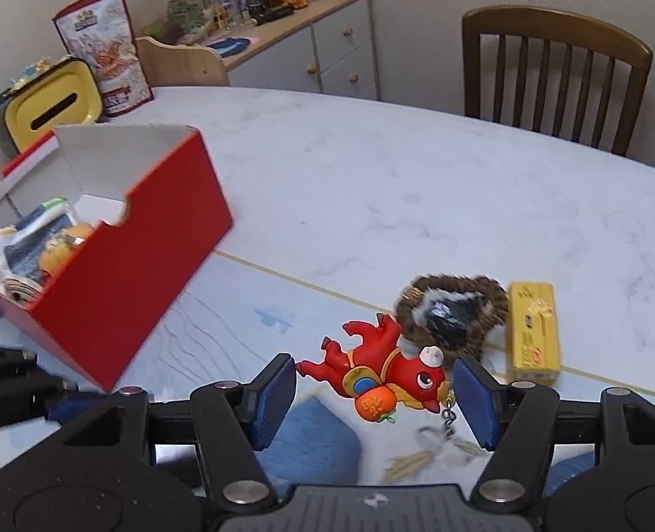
Compared with the surface at (546, 321), the surface at (165, 272) is farther from the lens by 3.7 inches.
Compared with the surface at (16, 105), the surface at (225, 44) is farther from the lens by 10.2 inches.
Judging by eye, the surface at (138, 342) is 13.1 inches from the camera.
Looking through the camera, the surface at (275, 160) is about 19.4 inches away.
Measured in 3D, the distance from the surface at (16, 105) to the surface at (546, 321) is 29.6 inches.
From where the picture was taken, the surface at (264, 200) is about 17.4 inches away.
